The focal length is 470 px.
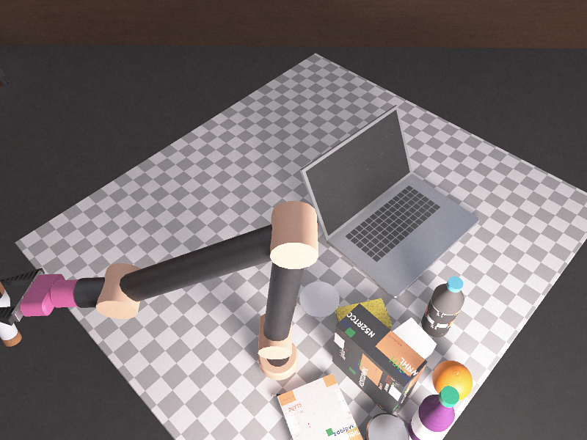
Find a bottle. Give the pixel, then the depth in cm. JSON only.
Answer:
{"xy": [434, 415], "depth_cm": 81.0}

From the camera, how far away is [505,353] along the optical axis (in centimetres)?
177.3

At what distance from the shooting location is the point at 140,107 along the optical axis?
2737 mm

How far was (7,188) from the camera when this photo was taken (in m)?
2.367

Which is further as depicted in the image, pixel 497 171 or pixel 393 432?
pixel 497 171

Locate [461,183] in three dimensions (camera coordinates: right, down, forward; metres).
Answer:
(0.490, -0.106, 1.356)

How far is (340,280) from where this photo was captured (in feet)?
3.832

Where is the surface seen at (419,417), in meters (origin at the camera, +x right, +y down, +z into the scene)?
(0.231, 0.362, 0.854)

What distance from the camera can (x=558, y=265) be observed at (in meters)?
1.179

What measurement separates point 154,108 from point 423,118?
68.78 inches

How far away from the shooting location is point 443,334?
1.059 metres

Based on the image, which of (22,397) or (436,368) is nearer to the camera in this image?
(436,368)

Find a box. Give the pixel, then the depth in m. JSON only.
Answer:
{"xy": [376, 358], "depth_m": 0.850}

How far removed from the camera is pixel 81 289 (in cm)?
77.9

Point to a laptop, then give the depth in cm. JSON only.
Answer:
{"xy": [382, 207], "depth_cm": 129.3}

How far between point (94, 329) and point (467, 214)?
1.000 m

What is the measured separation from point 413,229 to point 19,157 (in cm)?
222.1

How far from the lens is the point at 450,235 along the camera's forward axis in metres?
1.229

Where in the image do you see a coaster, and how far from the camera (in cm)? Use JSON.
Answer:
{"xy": [319, 299], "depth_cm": 113.2}

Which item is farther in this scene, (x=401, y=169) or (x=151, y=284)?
(x=401, y=169)

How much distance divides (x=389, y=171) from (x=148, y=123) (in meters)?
1.777
